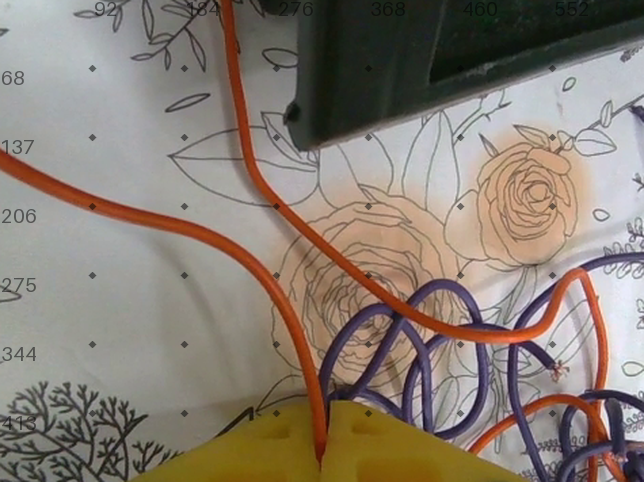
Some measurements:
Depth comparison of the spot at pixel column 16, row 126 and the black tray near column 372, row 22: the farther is the spot at pixel column 16, row 126.
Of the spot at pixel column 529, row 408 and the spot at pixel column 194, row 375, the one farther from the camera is the spot at pixel column 529, row 408.
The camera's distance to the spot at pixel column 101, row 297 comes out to 0.084 metres.
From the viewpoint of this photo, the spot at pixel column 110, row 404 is 0.085 metres away.
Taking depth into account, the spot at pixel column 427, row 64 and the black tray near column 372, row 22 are 0.011 metres apart.
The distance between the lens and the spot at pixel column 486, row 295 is 0.109 metres.
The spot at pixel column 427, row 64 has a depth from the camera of 0.064 metres.
